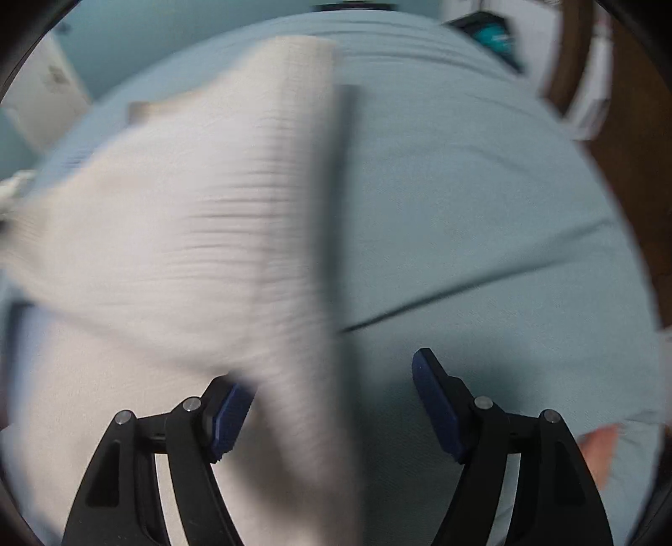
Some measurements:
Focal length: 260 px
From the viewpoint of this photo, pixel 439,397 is seventy-three millimetres away.
